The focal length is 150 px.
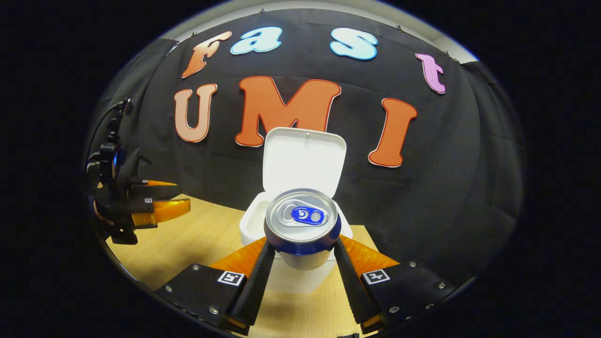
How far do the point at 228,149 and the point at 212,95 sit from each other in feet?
0.879

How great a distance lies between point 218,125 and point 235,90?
0.166m

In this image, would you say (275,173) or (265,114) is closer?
(275,173)

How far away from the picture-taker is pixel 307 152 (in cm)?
33.9

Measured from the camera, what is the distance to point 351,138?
1.589 feet

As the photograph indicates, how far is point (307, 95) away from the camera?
425 mm

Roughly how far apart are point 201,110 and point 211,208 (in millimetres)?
537

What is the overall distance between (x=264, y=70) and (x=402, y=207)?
34.31 inches

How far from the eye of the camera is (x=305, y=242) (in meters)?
0.092

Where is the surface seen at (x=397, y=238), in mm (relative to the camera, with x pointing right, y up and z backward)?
(487, -376, -581)

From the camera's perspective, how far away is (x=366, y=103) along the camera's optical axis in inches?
16.43

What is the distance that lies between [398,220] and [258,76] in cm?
91.8

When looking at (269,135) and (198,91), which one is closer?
(269,135)

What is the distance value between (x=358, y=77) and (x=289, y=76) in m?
0.229

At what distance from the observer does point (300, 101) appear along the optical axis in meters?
0.438

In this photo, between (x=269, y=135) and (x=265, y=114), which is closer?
(x=269, y=135)

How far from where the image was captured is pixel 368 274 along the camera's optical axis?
6.4 centimetres

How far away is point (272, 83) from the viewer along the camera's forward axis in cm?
41.2

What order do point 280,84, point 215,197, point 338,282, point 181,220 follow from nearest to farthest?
point 338,282 < point 280,84 < point 181,220 < point 215,197

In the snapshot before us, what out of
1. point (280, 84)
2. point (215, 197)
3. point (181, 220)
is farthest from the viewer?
point (215, 197)

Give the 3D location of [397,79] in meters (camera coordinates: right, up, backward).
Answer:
(0.347, 0.385, -0.354)

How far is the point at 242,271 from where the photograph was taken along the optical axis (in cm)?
7.6

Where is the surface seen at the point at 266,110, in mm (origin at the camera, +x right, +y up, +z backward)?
(-118, 242, -460)
